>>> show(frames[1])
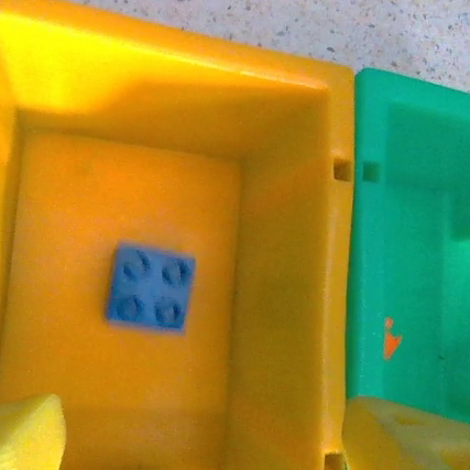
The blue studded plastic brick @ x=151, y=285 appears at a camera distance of 18.2 centimeters.
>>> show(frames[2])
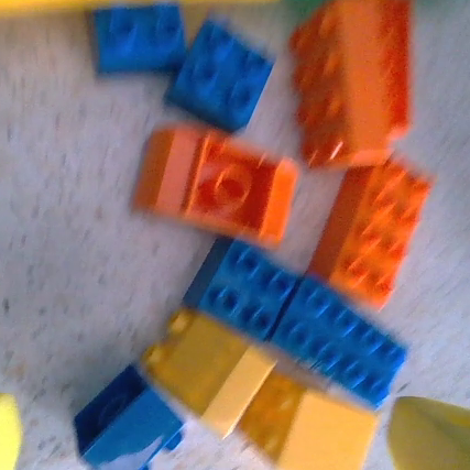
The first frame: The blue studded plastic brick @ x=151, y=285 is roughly 3.4 centimeters across.
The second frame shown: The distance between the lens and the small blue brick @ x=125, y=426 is 13.8 centimeters.
